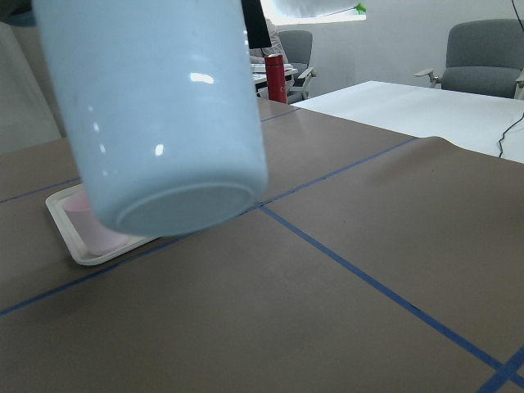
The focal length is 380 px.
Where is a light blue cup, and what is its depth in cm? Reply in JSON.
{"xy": [153, 78], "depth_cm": 11.3}
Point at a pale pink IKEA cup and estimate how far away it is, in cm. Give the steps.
Pixel: (101, 241)
Edges: (66, 199), (114, 250)
Span in pixels = sqrt((114 - 66)**2 + (250 - 199)**2) = 70 px
Real span ~ 10.0 cm
Depth = focal length * real span / span in pixels = 380 * 10.0 / 70 = 54.3 cm
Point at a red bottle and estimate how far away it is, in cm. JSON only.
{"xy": [277, 92], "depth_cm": 131.8}
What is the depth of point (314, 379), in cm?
33.6
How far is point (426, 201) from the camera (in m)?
0.573
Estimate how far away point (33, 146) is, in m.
1.121
